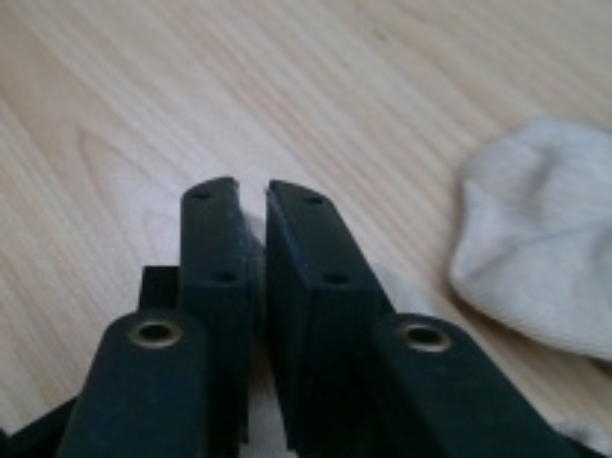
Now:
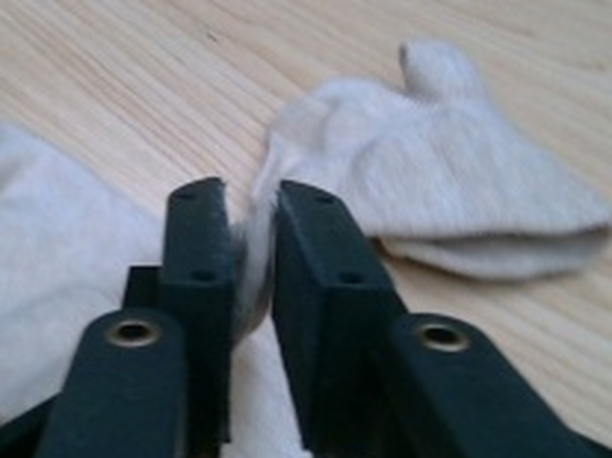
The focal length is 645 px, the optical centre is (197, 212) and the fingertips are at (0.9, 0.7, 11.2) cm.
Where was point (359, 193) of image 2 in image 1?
[609, 303]
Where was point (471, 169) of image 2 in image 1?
out of view
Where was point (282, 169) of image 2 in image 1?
[485, 241]
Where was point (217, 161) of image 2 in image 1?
[397, 212]
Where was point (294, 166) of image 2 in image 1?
[503, 240]
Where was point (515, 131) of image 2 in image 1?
out of view
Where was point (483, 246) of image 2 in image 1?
out of view
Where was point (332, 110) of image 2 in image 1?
[547, 165]
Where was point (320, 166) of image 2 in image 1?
[546, 249]
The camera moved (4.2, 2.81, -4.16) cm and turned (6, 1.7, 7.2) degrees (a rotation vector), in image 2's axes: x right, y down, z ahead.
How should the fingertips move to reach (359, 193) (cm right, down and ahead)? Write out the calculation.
Match in image 1: (609, 303)
Lens distortion: small
Without the rotation = (609, 303) rotated by (-6, -1.7, -7.2) degrees = (601, 319)
Parallax in x = 601 − 359 = 242 px
Pixels from centre = 601 − 197 = 404 px
Depth = (focal length × move right − pixels from centre × move ahead) / parallax = (645 × 4.2 − 404 × (-4.16)) / 242 = (2709 − (-1680.64)) / 242 = 4389.64 / 242 = 18.1 cm
Right of the camera = (x − centre x) × depth / focal length = (359 − 197) × 18.1 / 645 = 4.5 cm
Down from the camera = (y − centre y) × depth / focal length = (193 − 212) × 18.1 / 645 = -0.5 cm
Offset = (right, down, depth) − fingertips = (4.5, -0.5, 18.1) − (0.9, 0.7, 11.2) = (3.6, -1.2, 6.9) cm
Between the fingers? no
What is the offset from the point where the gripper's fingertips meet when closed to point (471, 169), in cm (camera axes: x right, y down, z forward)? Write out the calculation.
Match in image 1: out of view, so can't triangulate
Estimated depth ≈ 18.5 cm
Right of the camera = (x − centre x) × depth / focal length = (471 − 197) × 18.5 / 645 = 7.9 cm
Down from the camera = (y − centre y) × depth / focal length = (169 − 212) × 18.5 / 645 = -1.2 cm
Offset = (right, down, depth) − fingertips = (7.9, -1.2, 18.5) − (0.9, 0.7, 11.2) = (7.0, -1.9, 7.3) cm
Between the fingers? no
